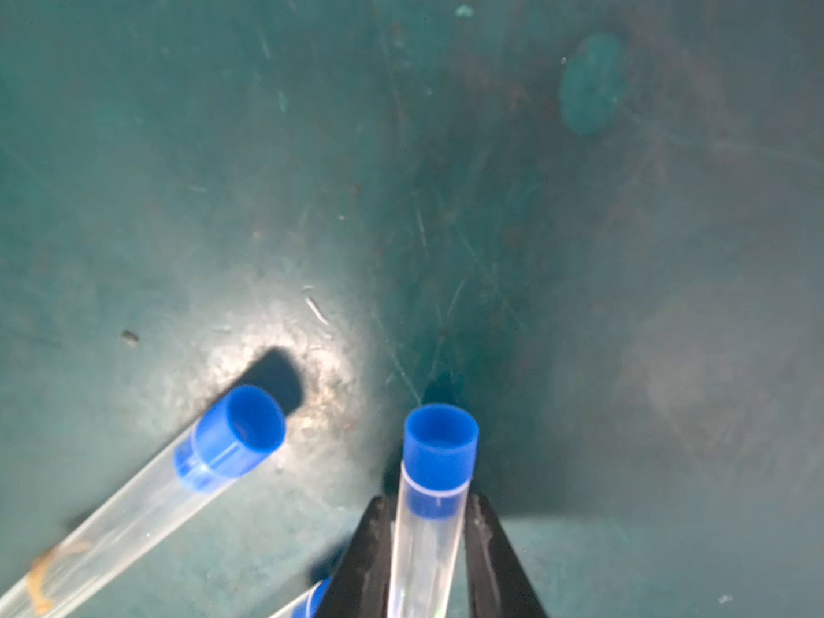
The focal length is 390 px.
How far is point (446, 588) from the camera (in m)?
0.10
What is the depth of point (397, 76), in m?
0.07
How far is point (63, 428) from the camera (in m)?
0.10
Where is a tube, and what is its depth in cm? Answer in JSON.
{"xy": [238, 432], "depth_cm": 8.1}
